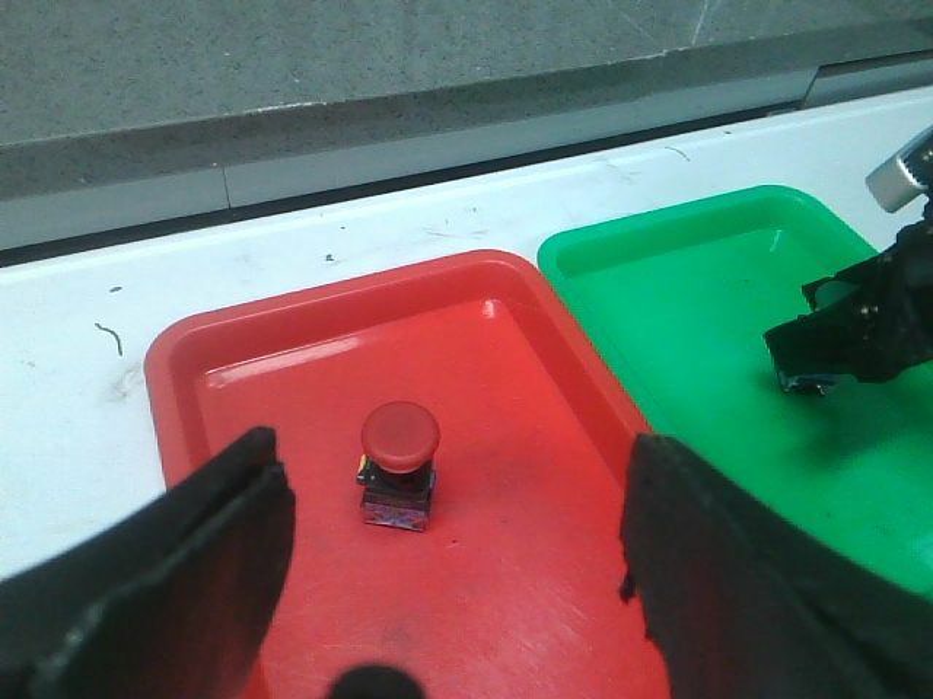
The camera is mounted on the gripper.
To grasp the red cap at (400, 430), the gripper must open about 0.036 meters.
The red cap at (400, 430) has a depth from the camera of 0.349 meters.
